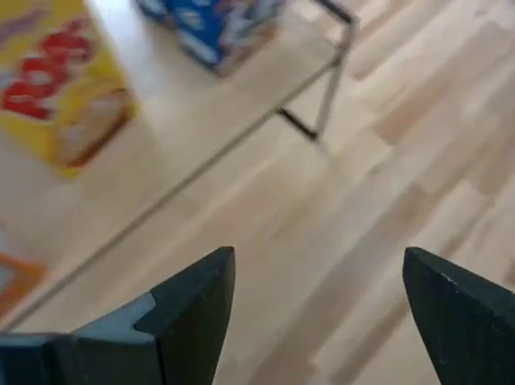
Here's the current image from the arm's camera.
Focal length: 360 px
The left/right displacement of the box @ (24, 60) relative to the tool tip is five inches left.
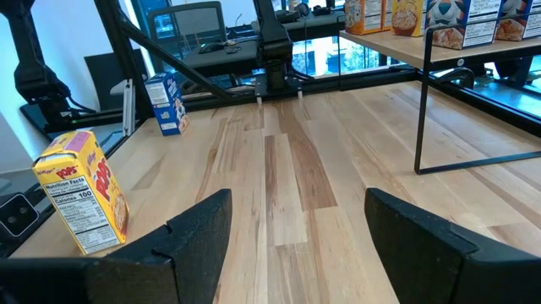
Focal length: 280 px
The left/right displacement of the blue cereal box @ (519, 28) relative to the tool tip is eleven inches right.
